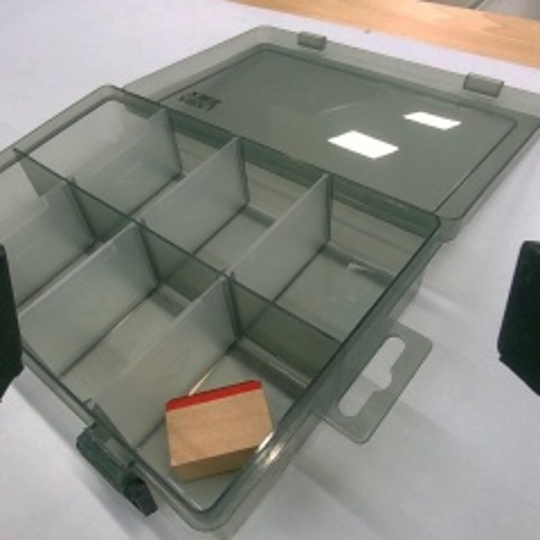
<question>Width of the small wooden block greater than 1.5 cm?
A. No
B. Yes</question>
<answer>B. Yes</answer>
